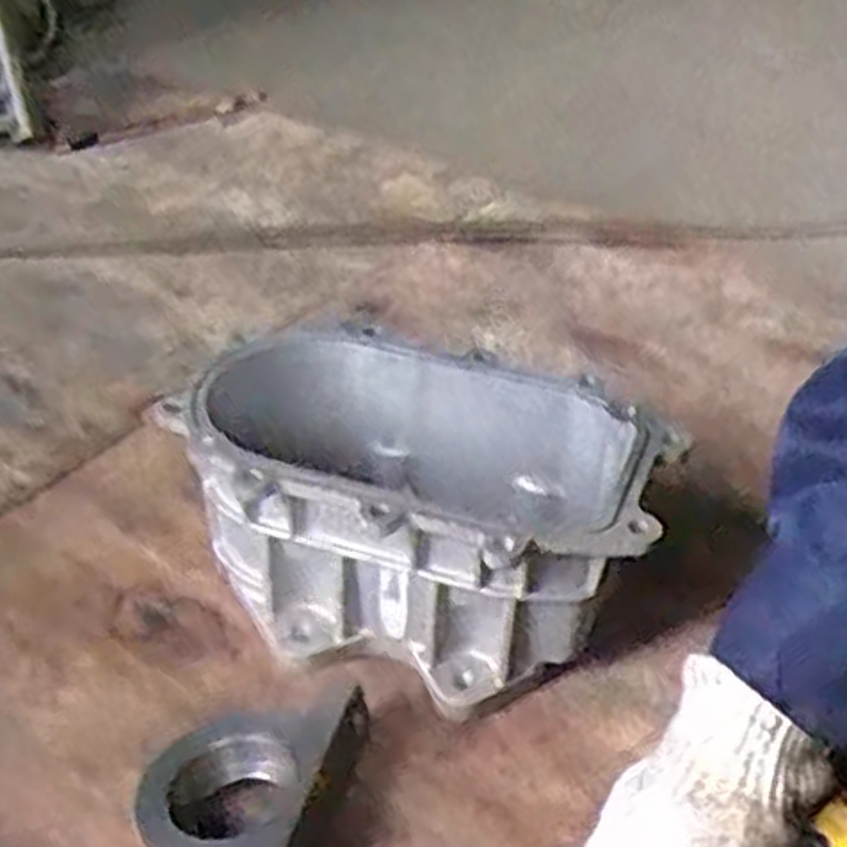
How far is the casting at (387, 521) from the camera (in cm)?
64.5
